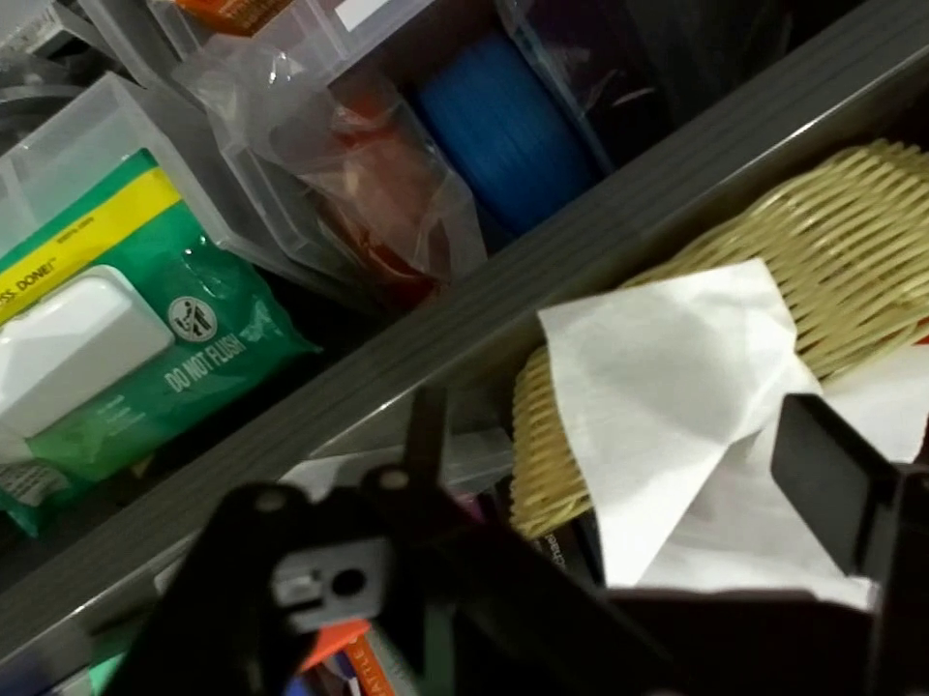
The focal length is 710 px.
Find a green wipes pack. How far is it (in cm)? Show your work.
Position in the image: (120, 327)
Edges: (5, 256), (153, 449)
Span in the image = √((153 − 5)² + (449 − 256)²) = 243 px
Physical span ≈ 13.6 cm
Depth = focal length × physical span / span in the image = 710 × 13.6 / 243 = 39.7 cm
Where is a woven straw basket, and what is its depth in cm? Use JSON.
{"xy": [889, 238], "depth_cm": 21.8}
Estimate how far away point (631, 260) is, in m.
0.247
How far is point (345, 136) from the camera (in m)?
0.386
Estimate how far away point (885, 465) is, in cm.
12.9
